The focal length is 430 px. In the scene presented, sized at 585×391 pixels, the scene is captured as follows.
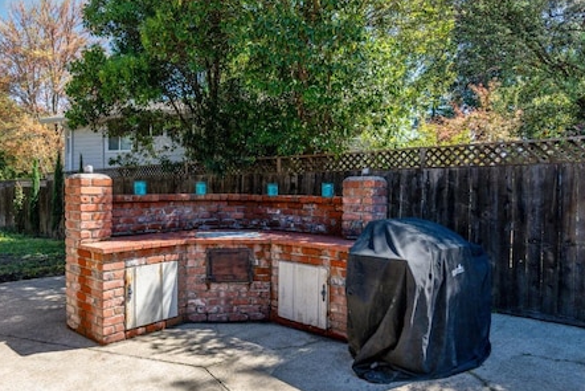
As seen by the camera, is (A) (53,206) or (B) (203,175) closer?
(B) (203,175)

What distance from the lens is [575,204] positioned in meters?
5.22

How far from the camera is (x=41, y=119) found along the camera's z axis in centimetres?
1510

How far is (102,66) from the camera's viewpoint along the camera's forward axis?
296 inches

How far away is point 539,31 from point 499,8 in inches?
33.2

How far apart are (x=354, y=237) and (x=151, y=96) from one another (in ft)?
16.1

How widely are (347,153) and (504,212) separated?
2390mm

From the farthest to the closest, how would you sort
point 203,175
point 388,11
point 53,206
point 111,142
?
1. point 111,142
2. point 53,206
3. point 203,175
4. point 388,11

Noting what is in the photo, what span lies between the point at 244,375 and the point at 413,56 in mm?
7112

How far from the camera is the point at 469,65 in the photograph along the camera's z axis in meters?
9.56

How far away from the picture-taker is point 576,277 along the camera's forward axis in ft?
17.1

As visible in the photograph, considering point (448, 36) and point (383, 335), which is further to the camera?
point (448, 36)

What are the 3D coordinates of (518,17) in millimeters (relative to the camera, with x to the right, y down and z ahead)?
(4196, -3337, 8631)

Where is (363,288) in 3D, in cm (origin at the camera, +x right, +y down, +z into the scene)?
(58, 77, 369)

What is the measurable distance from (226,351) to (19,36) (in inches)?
813

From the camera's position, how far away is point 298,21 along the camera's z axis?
591 centimetres

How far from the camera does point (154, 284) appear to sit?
443 centimetres

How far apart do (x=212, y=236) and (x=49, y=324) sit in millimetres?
2080

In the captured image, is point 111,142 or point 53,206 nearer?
point 53,206

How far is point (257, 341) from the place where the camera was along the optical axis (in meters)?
4.36

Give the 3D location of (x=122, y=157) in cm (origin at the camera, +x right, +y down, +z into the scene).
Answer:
(-537, -121, 1312)

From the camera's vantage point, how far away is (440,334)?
360cm

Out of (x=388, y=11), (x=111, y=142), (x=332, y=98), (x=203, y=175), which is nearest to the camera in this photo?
(x=332, y=98)
